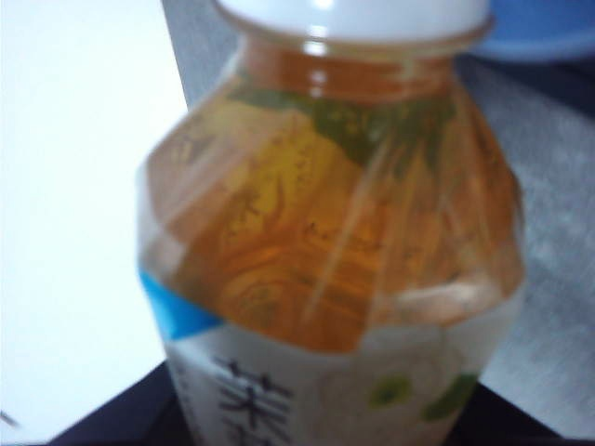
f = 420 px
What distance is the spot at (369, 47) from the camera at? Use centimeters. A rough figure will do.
About 26 centimetres.

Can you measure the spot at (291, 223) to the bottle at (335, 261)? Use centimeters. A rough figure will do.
Looks like 4 centimetres.

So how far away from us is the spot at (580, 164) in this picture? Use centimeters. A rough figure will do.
I'd estimate 19 centimetres.

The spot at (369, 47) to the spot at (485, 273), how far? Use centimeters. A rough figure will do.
It's about 15 centimetres.

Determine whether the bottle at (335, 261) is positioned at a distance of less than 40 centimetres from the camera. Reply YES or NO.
YES

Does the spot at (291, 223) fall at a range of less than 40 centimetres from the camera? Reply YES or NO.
YES

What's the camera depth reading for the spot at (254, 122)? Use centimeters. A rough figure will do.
Close to 30 centimetres.

